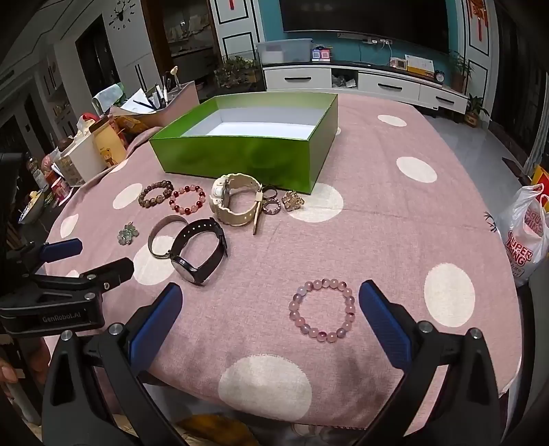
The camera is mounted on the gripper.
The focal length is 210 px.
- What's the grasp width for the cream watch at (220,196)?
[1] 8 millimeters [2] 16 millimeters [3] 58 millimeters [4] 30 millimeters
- 3
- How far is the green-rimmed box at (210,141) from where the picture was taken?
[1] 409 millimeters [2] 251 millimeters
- 2
